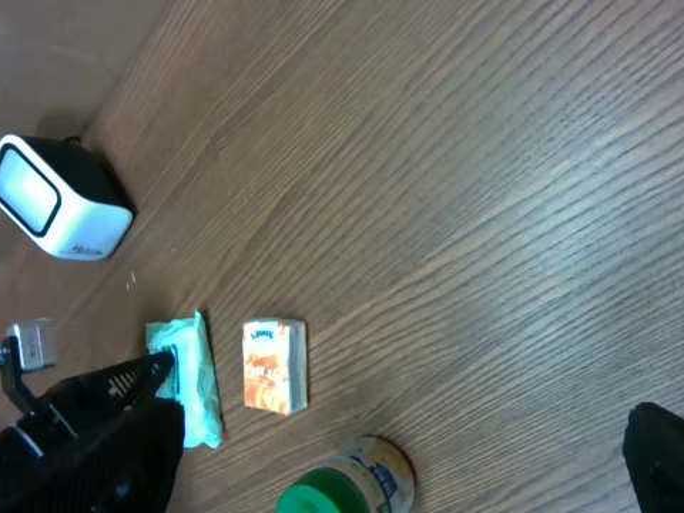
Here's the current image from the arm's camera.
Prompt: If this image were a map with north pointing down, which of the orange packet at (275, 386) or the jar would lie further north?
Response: the jar

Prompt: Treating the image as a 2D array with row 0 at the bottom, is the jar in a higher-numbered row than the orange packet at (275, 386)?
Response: no

